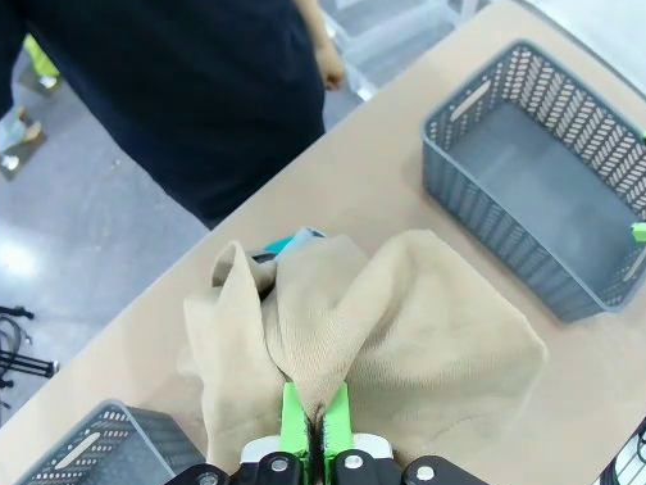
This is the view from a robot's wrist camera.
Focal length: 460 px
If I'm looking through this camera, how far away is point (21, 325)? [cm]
It's roughly 153.3 centimeters from the lens.
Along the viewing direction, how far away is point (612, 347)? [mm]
The depth is 509 millimeters.
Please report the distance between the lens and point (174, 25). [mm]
Approximately 441 millimeters.
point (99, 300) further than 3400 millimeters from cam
No
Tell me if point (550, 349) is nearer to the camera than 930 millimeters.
Yes
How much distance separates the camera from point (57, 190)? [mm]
It's roughly 1709 millimeters from the lens.
